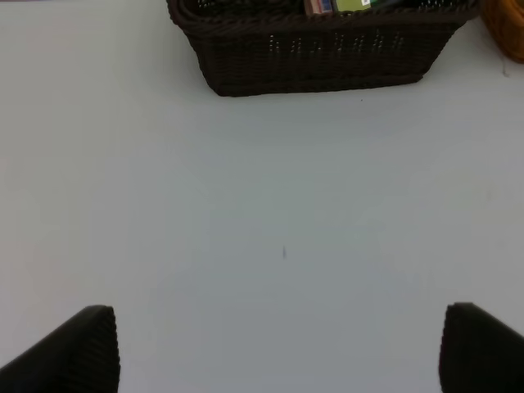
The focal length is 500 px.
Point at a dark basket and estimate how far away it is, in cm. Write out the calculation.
Position in the image: (319, 57)
Edge pixels: (192, 48), (442, 48)
Apparent size = 442 - 192 = 250 px
Actual size: about 24.2 cm
Distance = focal length * actual size / apparent size = 500 * 24.2 / 250 = 48.4 cm
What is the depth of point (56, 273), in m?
0.407
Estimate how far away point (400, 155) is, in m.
0.474
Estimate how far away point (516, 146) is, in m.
0.480
